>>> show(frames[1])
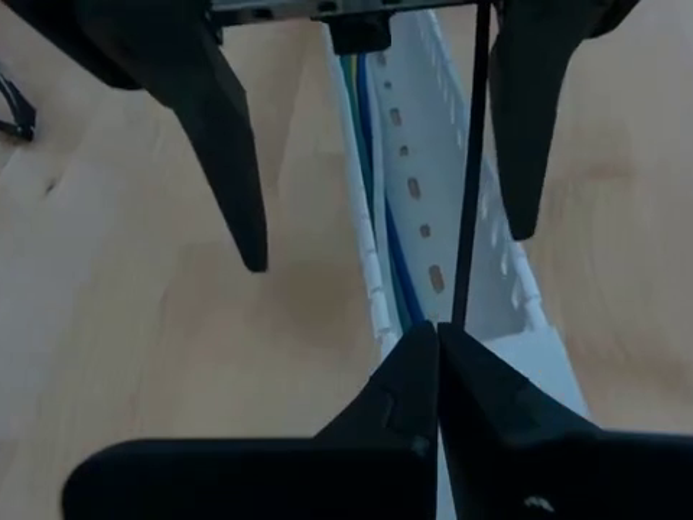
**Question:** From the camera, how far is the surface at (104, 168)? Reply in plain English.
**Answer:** The depth is 10.9 inches.

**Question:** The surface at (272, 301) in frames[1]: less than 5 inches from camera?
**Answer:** No.

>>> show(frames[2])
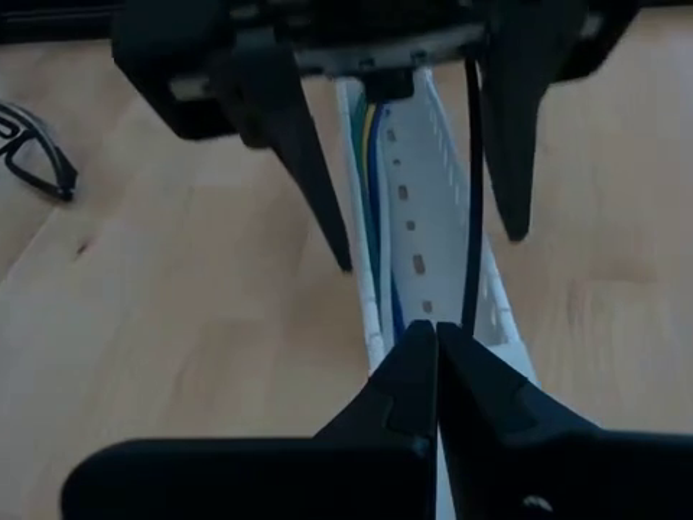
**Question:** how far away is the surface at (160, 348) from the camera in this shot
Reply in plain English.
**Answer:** Somewhere near 9.2 inches.

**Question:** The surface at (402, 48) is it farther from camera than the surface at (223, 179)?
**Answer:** No.

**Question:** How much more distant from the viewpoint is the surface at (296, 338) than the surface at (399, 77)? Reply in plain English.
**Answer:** 1.2 inches, approximately.

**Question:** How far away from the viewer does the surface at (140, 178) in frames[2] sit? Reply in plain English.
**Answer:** Estimated at 12.5 inches.

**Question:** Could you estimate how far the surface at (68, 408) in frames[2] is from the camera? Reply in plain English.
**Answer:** 8.8 inches from the camera.

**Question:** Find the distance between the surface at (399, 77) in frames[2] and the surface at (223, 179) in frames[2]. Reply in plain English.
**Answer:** Straight line: 5.9 inches.

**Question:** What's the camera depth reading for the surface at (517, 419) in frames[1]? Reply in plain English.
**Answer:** About 2.4 inches from the camera.

